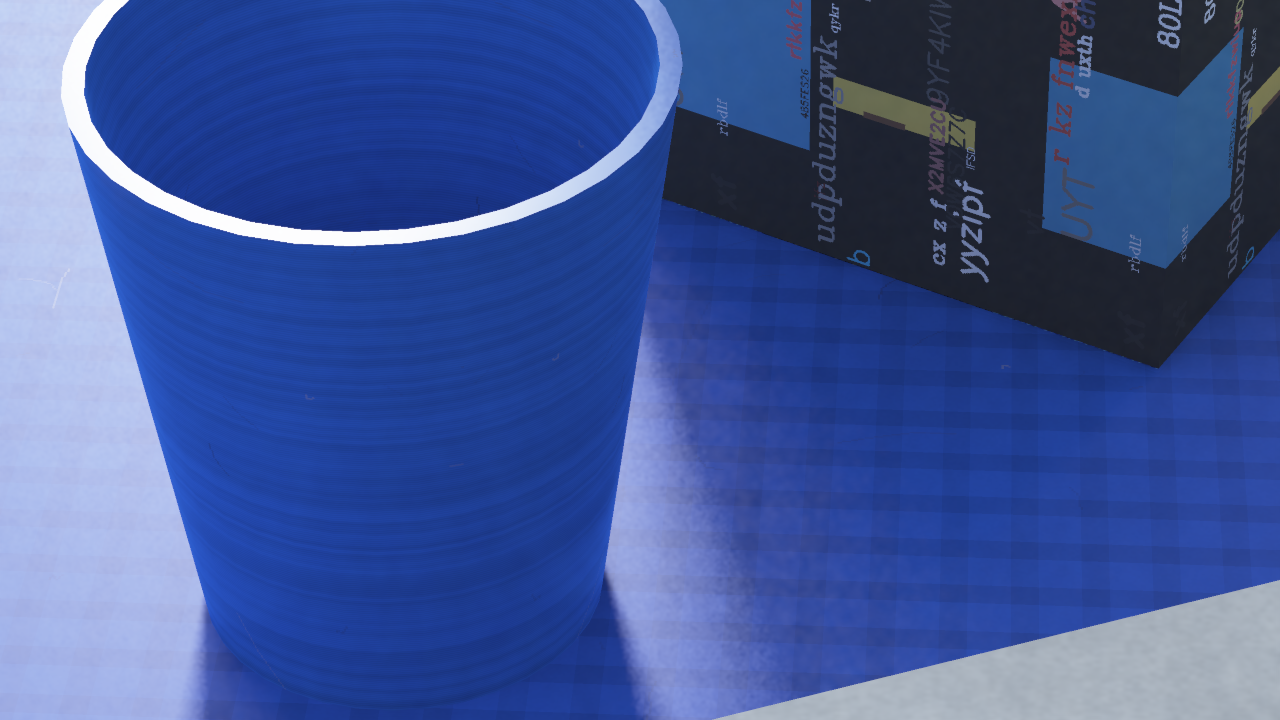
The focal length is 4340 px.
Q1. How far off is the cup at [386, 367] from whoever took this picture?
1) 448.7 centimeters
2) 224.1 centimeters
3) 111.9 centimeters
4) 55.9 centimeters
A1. 4

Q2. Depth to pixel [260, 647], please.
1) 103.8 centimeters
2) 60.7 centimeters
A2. 2

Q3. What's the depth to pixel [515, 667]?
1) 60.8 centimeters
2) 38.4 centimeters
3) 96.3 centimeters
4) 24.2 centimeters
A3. 1

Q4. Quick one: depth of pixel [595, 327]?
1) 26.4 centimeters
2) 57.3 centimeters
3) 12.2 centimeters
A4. 2

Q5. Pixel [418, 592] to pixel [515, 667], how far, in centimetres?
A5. 2.5 centimeters

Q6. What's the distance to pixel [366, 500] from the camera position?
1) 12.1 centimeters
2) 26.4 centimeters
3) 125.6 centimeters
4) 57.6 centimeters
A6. 4

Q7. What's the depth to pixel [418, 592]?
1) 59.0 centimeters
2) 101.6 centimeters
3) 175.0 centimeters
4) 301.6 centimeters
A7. 1

